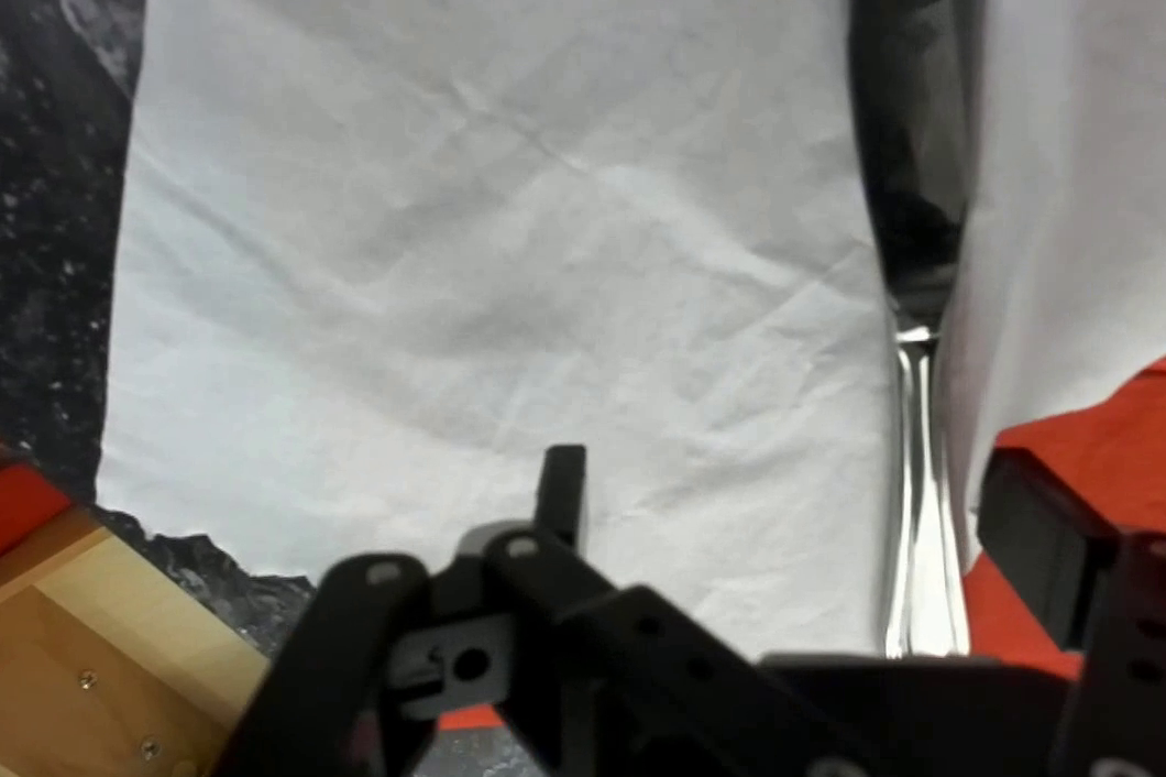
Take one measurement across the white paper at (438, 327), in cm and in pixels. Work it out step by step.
Real size ≈ 15.8 cm
Endpoints: (112, 327), (886, 327)
Size in pixels = 886 - 112 = 774 px
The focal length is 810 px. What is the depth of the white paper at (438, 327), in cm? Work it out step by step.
Depth = focal length · real size / size in pixels = 810 · 15.8 / 774 = 16.5 cm
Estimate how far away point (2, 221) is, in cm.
15.9
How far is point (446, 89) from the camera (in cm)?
14.1
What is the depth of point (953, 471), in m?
0.174
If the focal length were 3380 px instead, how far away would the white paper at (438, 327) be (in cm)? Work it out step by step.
Depth = focal length · real size / size in pixels = 3380 · 15.8 / 774 = 69.0 cm
